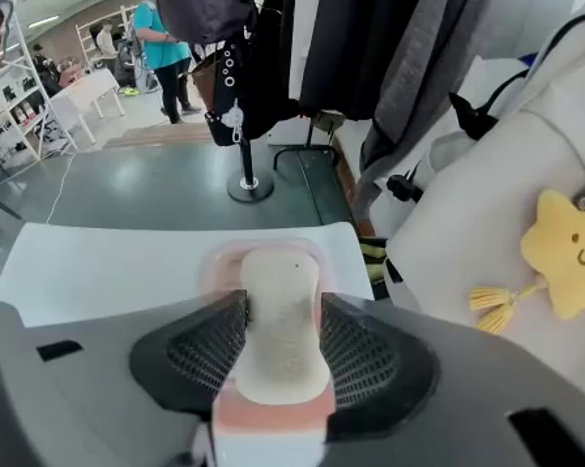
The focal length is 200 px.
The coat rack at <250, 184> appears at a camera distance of 122.0 centimetres.
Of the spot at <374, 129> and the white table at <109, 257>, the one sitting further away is the spot at <374, 129>.
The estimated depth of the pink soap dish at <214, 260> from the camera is 14.9 centimetres.
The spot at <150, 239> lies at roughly 15.3 centimetres from the camera.
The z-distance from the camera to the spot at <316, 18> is 20.0 centimetres.
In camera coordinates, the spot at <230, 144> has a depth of 75.4 centimetres.
